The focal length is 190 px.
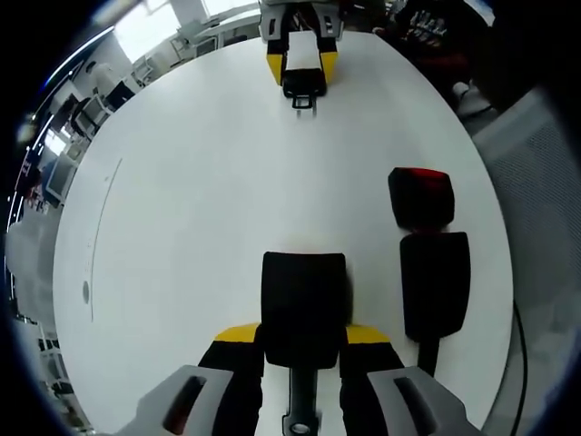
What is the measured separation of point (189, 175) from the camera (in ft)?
0.59

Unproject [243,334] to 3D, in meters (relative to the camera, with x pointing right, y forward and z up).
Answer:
(-0.028, 0.085, -0.053)

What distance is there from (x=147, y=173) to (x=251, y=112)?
0.16 meters

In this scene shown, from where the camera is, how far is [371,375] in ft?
0.17

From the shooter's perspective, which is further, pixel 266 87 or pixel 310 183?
pixel 266 87

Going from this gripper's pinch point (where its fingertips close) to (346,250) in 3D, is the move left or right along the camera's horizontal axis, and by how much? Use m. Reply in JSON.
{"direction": "right", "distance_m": 0.032}

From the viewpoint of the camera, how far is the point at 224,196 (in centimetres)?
16.5

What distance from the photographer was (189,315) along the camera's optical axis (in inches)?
5.41

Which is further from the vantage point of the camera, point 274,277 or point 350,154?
point 350,154

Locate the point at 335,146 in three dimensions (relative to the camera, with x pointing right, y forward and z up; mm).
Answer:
(35, 167, 79)

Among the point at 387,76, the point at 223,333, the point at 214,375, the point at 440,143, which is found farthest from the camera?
the point at 387,76

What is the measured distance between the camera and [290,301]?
0.338ft

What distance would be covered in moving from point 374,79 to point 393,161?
16.1 cm

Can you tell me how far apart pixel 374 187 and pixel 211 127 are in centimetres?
20.2

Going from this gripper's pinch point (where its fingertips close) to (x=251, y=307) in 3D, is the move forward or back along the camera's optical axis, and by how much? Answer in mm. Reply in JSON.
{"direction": "forward", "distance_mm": 20}

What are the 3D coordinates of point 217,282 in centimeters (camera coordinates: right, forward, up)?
(-6.6, 14.3, -4.3)

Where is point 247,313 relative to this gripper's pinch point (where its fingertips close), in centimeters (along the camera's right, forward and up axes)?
(-4.3, 1.8, -0.5)

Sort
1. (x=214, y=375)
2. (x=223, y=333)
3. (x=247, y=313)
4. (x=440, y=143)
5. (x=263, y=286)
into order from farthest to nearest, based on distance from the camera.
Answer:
(x=440, y=143) → (x=247, y=313) → (x=263, y=286) → (x=223, y=333) → (x=214, y=375)

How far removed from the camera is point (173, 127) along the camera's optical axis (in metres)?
0.21

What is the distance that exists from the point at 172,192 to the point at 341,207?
0.18 meters

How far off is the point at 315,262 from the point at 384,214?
0.08 metres

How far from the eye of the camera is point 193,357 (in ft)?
0.41

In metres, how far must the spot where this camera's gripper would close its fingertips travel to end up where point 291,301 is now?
0.02

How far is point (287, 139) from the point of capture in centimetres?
17.5

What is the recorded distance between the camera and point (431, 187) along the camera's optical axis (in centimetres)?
11.5

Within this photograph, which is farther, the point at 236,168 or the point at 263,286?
the point at 236,168

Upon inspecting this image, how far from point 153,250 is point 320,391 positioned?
0.20 meters
